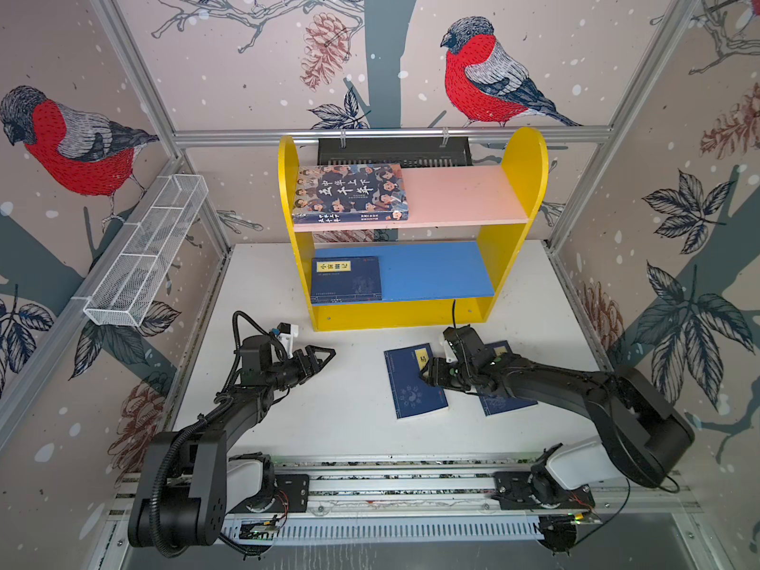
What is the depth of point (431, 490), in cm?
75.8
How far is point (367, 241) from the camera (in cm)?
125.3
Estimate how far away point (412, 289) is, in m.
0.903
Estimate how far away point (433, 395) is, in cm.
87.0
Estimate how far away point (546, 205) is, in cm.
115.4
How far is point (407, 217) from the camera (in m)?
0.707
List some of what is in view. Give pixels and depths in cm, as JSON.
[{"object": "large illustrated colourful book", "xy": [326, 193], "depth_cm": 73.1}, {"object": "black vent panel", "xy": [455, 151], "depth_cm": 92.9}, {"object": "yellow pink blue shelf", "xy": [423, 284], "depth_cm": 92.3}]
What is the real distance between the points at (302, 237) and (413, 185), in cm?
28.1
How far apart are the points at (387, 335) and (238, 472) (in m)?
0.538
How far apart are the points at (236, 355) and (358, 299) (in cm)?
32.5
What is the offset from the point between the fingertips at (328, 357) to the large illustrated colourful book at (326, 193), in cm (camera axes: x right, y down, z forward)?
1.0, -38.0, -13.4
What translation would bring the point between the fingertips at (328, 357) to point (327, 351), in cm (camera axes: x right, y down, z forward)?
0.1, -2.4, -3.8
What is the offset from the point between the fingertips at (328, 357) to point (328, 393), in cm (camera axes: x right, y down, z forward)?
-0.3, 9.8, 2.2
